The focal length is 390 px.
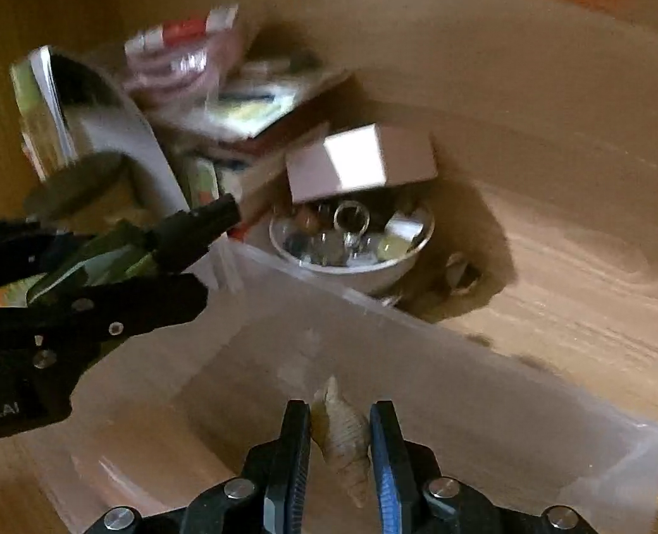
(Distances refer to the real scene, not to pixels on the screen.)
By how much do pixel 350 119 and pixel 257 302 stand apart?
150mm

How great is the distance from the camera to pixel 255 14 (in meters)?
0.24

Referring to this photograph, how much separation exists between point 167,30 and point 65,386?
0.26 metres

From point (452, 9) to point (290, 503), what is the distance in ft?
0.82

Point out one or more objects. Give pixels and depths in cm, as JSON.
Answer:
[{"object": "beige spiral seashell", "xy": [341, 436], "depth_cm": 10.6}]

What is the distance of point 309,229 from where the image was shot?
0.789ft

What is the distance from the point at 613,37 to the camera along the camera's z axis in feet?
0.46

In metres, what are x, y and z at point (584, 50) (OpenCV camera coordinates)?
(0.137, -0.125, 0.156)

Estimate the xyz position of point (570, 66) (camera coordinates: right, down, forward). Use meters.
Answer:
(0.132, -0.118, 0.168)

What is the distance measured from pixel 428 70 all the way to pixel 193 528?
0.843 feet

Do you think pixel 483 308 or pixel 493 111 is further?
pixel 483 308

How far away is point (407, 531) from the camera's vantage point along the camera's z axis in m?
0.06

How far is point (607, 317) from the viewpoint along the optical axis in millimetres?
232

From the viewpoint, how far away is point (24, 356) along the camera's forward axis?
0.08m

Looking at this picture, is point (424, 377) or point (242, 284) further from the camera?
point (242, 284)

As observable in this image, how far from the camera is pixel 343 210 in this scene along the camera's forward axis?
0.24m

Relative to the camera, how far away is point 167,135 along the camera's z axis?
22.4 cm

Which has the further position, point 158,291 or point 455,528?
point 158,291
